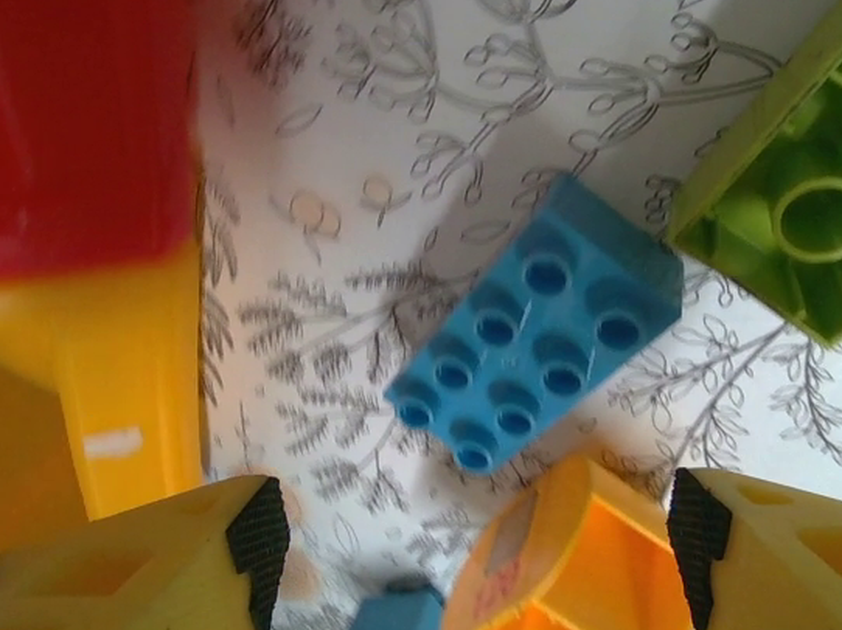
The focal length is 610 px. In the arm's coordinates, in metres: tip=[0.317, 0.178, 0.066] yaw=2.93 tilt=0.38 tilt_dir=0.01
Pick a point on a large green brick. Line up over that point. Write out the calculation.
Large green brick: pixel (839, 199)
Spot straight below the gripper: (534, 374)
Gap right in the picture ≈ 0.045 m
Gap up in the picture ≈ 0.040 m
Picture right, in the arm's axes = (cos(yaw), sin(yaw)) = (cos(2.93), sin(2.93)) = (-0.978, 0.210)
Picture up, in the arm's axes = (-sin(yaw), cos(yaw)) = (-0.210, -0.978)
Move = gap right × picture right + gap up × picture up = 0.045 × (-0.978, 0.210) + 0.040 × (-0.210, -0.978) = (-0.052, -0.030) m
Target = tip + move = (0.317, 0.178) + (-0.052, -0.030) = (0.265, 0.148) m
Distance to move = √((-0.052)² + (-0.030)²) = 0.060 m
Lined up to begin with (within 0.02 m)? 0.060 ≥ 0.02, so no
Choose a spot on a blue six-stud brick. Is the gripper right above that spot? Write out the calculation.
Blue six-stud brick: pixel (536, 323)
Spot straight below the gripper: (534, 374)
Gap right in the picture ≈ 0.000 m
Gap up in the picture ≈ 0.010 m
Picture right, in the arm's axes = (cos(yaw), sin(yaw)) = (cos(2.93), sin(2.93)) = (-0.978, 0.210)
Picture up, in the arm's axes = (-sin(yaw), cos(yaw)) = (-0.210, -0.978)
Move = gap right × picture right + gap up × picture up = 0.000 × (-0.978, 0.210) + 0.010 × (-0.210, -0.978) = (-0.002, -0.010) m
Target = tip + move = (0.317, 0.178) + (-0.002, -0.010) = (0.315, 0.168) m
Distance to move = √((-0.002)² + (-0.010)²) = 0.010 m
Lined up (within 0.02 m)? 0.010 < 0.02, so yes
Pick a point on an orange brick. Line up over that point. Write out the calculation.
Orange brick: pixel (598, 579)
Spot straight below the gripper: (534, 374)
Gap right in the picture ≈ 0.019 m
Gap up in the picture ≈ -0.045 m
Picture right, in the arm's axes = (cos(yaw), sin(yaw)) = (cos(2.93), sin(2.93)) = (-0.978, 0.210)
Picture up, in the arm's axes = (-sin(yaw), cos(yaw)) = (-0.210, -0.978)
Move = gap right × picture right + gap up × picture up = 0.019 × (-0.978, 0.210) + (-0.045) × (-0.210, -0.978) = (-0.009, 0.048) m
Target = tip + move = (0.317, 0.178) + (-0.009, 0.048) = (0.308, 0.226) m
Distance to move = √((-0.009)² + 0.048²) = 0.049 m
Lined up to begin with (within 0.02 m)? 0.049 ≥ 0.02, so no
